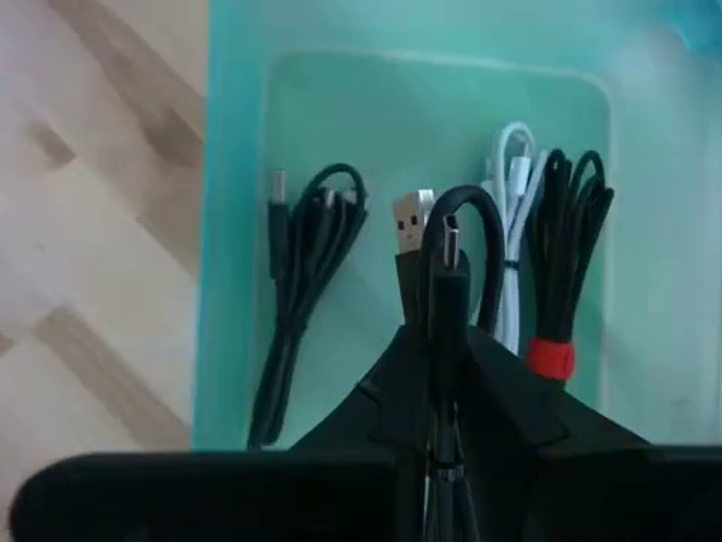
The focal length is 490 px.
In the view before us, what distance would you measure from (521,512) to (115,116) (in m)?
0.22

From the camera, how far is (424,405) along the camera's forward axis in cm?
7.0

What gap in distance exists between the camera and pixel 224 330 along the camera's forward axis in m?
0.22

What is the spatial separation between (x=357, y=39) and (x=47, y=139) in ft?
0.46

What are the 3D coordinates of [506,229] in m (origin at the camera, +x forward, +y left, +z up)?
(0.207, -0.063, 0.018)

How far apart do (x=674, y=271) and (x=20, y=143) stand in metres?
0.31

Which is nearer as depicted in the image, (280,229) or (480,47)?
(280,229)

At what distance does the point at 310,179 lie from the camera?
223 mm

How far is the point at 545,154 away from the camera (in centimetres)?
21.0

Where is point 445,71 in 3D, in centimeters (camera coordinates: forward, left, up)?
(22.7, -4.0, 9.3)

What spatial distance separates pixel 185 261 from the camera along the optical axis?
0.22 meters

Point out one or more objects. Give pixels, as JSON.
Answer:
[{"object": "short black usb cable", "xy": [442, 270]}, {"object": "coiled black cord", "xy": [306, 247]}, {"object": "white cord", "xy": [510, 166]}, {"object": "red tie", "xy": [551, 360]}]

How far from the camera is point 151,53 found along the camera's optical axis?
219 millimetres

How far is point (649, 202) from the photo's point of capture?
235 millimetres

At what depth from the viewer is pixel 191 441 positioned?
221 millimetres

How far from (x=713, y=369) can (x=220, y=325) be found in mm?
246
